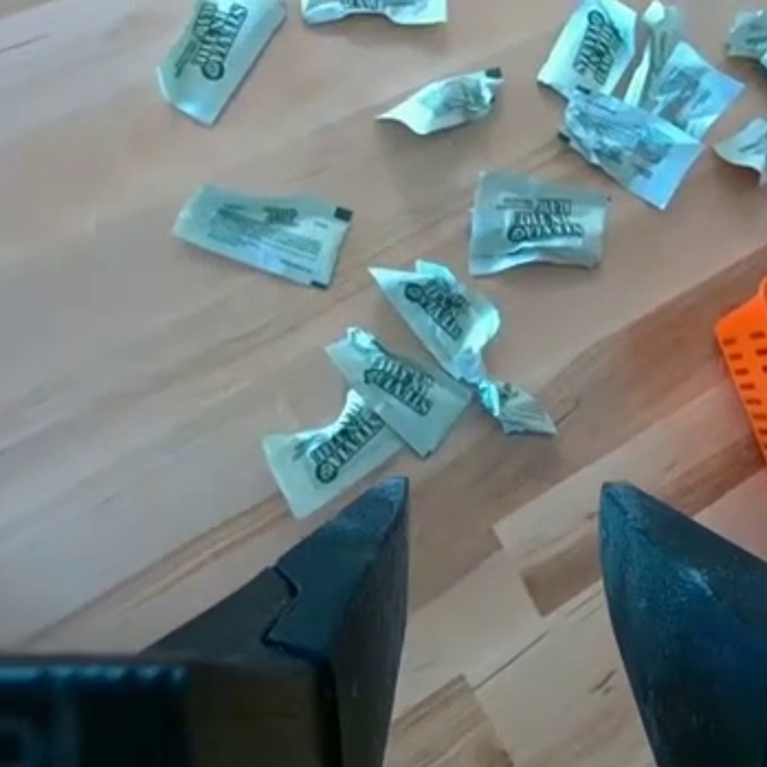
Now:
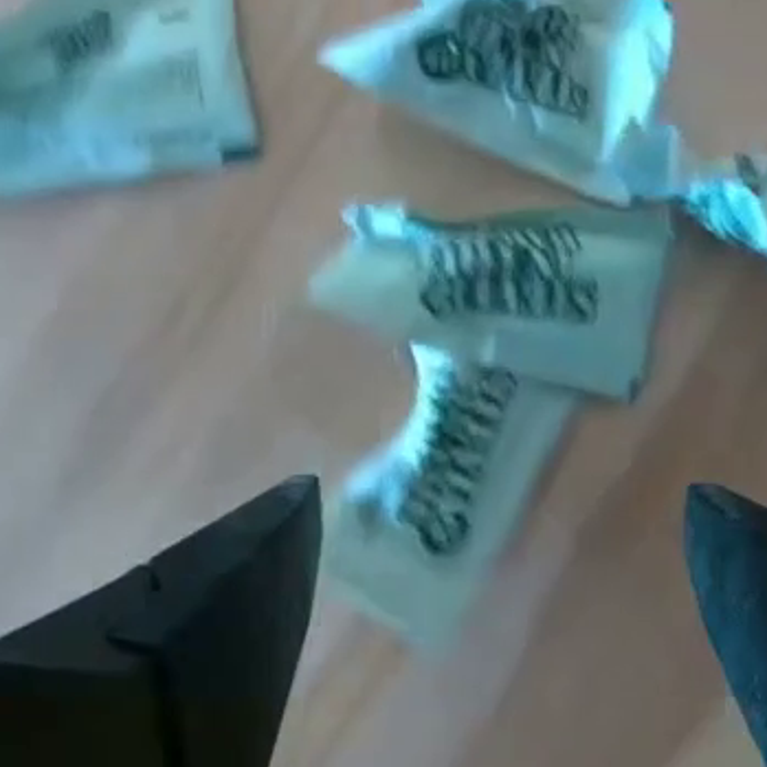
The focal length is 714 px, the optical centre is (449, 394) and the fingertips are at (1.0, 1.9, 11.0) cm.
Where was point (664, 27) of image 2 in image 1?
[496, 323]
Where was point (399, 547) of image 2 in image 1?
[305, 468]
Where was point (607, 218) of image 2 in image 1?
[447, 380]
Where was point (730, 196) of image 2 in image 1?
[494, 393]
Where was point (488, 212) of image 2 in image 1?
[403, 355]
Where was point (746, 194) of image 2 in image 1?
[501, 395]
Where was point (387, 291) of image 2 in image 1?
[353, 363]
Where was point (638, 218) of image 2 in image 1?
[459, 386]
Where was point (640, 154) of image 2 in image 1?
[468, 362]
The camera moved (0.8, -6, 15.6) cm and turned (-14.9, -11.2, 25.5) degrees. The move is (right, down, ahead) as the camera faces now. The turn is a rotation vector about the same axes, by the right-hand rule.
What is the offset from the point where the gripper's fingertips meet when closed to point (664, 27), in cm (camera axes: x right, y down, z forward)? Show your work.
Match in image 1: (496, 323)
Lens distortion: small
With the camera's turn undone = (496, 323) rotated by (14.9, 11.2, -25.5) degrees = (561, 79)
Disparity in x = 561 − 664 = -103 px
Pixels from centre = 561 − 449 = 112 px
Depth = (focal length × move right − pixels from centre × move ahead) ÷ disparity = (714 × 0.8 − 112 × 15.6) ÷ (-103) = (571.2 − 1747.2) ÷ (-103) = -1176 ÷ (-103) = 11.4 cm
Right of the camera = (x − centre x) × depth ÷ focal length = (664 − 449) × 11.4 ÷ 714 = 3.4 cm
Down from the camera = (y − centre y) × depth ÷ focal length = (27 − 394) × 11.4 ÷ 714 = -5.9 cm
From the fingertips = (right, down, depth) − fingertips = (3.4, -5.9, 11.4) − (1.0, 1.9, 11.0) = (2.4, -7.8, 0.4) cm
Would closing now pinch that exact spot? no
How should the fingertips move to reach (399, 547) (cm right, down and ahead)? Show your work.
Match in image 1: (305, 468)
Lens distortion: small
With the camera's turn undone = (305, 468) rotated by (14.9, 11.2, -25.5) degrees = (447, 311)
Disparity in y = 311 − 547 = -236 px
Pixels from centre = 311 − 394 = -83 px
Depth = (focal length × move down − pixels from centre × move ahead) ÷ disparity = (714 × (-6) − (-83) × 15.6) ÷ (-236) = (-4284 − (-1294.8)) ÷ (-236) = -2989.2 ÷ (-236) = 12.7 cm
Right of the camera = (x − centre x) × depth ÷ focal length = (399 − 449) × 12.7 ÷ 714 = -0.9 cm
Down from the camera = (y − centre y) × depth ÷ focal length = (547 − 394) × 12.7 ÷ 714 = 2.7 cm
From the fingertips = (right, down, depth) − fingertips = (-0.9, 2.7, 12.7) − (1.0, 1.9, 11.0) = (-1.9, 0.8, 1.7) cm
Would closing now pinch that exact spot? maybe
